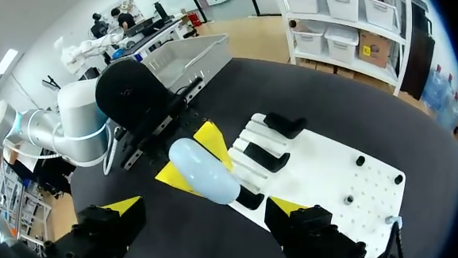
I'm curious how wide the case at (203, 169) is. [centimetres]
roughly 2.3 cm
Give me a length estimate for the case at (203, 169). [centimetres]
roughly 5.7 cm
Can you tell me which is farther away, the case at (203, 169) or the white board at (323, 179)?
the white board
